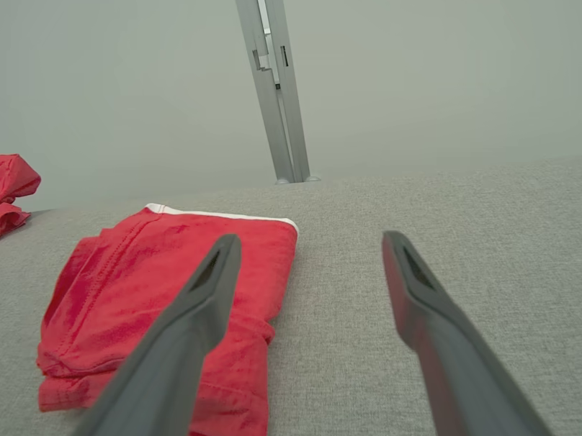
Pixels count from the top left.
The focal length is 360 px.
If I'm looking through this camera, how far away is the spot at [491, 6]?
553 mm

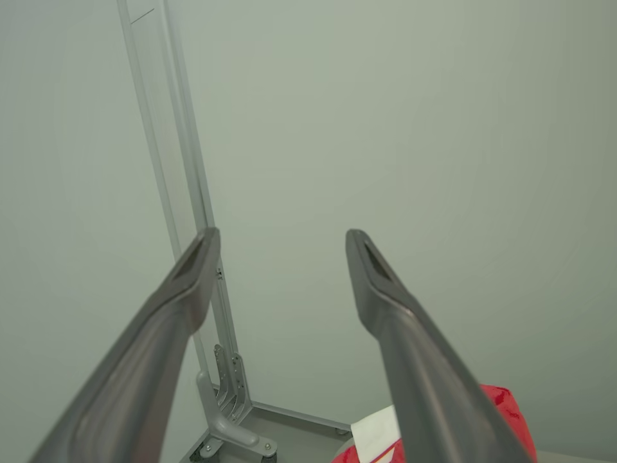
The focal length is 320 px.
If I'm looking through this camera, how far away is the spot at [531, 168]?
562 mm

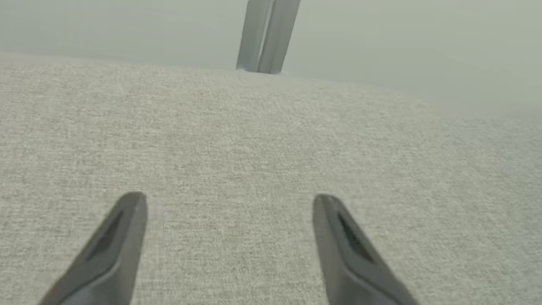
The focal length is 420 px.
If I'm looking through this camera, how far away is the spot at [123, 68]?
302 mm

